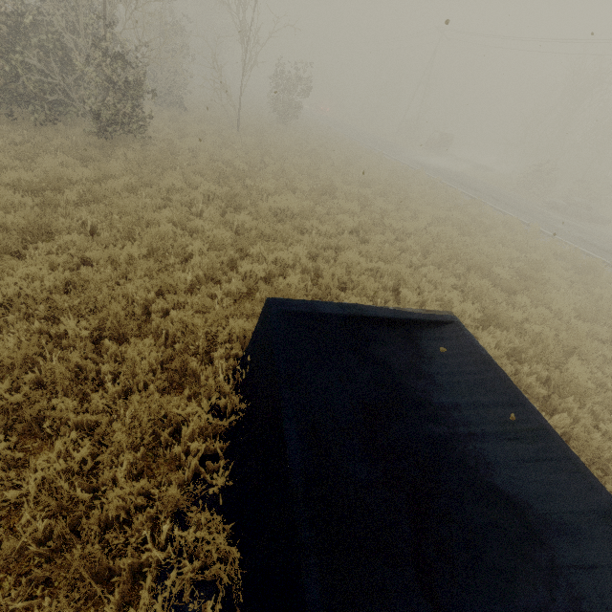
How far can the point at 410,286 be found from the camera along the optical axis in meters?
7.59

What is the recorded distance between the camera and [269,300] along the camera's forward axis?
385 cm

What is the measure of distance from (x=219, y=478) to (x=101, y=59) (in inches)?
522

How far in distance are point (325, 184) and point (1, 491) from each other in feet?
40.6

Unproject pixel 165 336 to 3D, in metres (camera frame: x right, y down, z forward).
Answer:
(-2.30, 0.49, 5.03)

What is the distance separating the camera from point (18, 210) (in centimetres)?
633

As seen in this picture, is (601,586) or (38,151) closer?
(601,586)

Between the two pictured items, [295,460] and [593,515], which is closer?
[295,460]

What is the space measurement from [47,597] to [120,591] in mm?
516

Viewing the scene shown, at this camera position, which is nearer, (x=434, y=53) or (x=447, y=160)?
(x=447, y=160)

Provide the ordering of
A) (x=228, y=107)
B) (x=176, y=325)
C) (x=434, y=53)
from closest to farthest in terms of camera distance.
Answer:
(x=176, y=325), (x=228, y=107), (x=434, y=53)

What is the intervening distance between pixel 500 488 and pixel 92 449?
13.6 ft

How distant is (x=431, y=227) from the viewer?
474 inches

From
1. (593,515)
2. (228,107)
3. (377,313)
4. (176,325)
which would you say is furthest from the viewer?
(228,107)

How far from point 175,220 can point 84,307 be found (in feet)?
11.3

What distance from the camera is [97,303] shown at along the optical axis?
5.08 metres

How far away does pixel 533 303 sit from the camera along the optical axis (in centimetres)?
859

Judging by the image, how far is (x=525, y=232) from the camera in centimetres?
1436

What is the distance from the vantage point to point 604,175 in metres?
25.7
